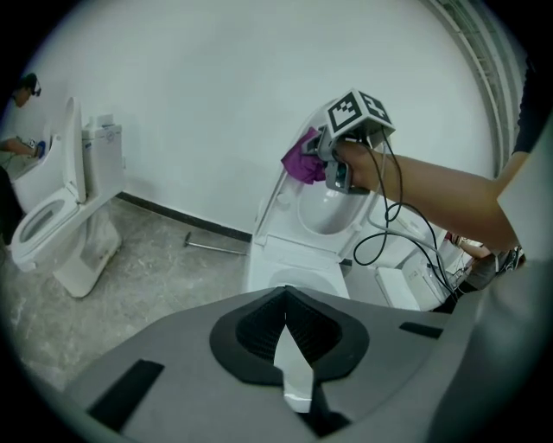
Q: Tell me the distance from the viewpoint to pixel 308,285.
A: It's about 49.8 cm away.
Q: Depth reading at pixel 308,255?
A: Pixel 308,255 sits about 47.8 cm away.
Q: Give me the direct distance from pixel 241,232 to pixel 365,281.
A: That's roughly 91.6 cm.
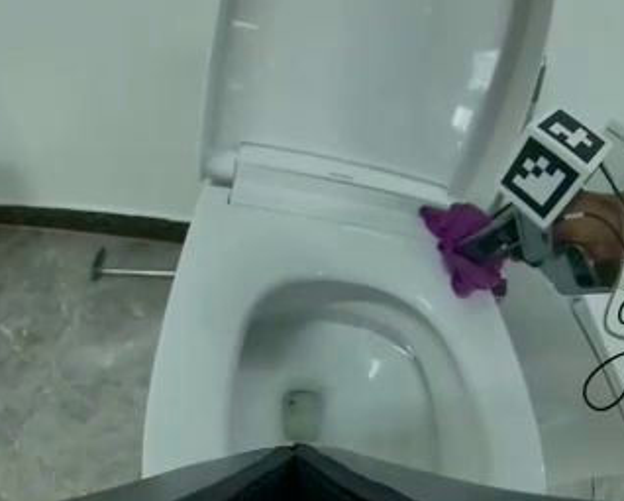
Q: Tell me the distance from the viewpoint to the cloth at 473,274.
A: It's about 34.5 cm away.
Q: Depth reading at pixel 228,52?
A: Pixel 228,52 sits about 32.5 cm away.
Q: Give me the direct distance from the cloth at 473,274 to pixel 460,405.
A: That's roughly 15.6 cm.
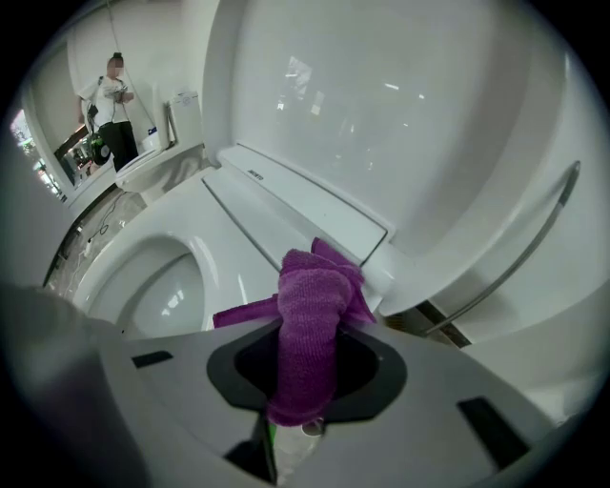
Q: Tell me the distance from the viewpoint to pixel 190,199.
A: It's about 20.4 cm away.
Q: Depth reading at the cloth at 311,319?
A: The cloth at 311,319 sits about 7.5 cm away.
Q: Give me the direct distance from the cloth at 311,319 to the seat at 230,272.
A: That's roughly 11.9 cm.
